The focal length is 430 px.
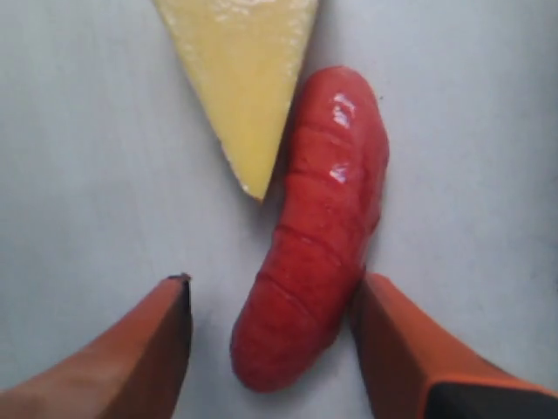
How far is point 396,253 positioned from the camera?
0.444 feet

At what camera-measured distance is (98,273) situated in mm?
145

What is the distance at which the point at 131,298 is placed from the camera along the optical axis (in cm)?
14.4

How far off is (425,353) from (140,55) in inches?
4.59

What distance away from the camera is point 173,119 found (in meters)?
0.138

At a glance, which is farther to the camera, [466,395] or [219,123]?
[219,123]

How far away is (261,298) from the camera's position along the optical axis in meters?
0.115

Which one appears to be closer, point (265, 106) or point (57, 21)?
point (265, 106)

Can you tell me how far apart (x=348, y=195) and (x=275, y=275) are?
2.8cm

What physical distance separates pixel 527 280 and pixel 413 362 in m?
0.074

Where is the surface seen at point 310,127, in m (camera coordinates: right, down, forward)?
(0.009, -0.017, 0.112)

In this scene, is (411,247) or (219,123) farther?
(411,247)

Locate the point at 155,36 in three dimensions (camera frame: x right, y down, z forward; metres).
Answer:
(-0.038, -0.049, 0.136)

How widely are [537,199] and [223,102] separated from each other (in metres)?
0.098

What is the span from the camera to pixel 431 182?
0.434ft

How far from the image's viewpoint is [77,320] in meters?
0.147

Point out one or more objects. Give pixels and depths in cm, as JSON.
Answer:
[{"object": "red sausage", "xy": [319, 235], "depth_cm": 10.9}, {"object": "yellow cheese", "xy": [243, 71], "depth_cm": 10.1}]

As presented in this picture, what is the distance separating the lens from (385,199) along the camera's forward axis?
134 millimetres
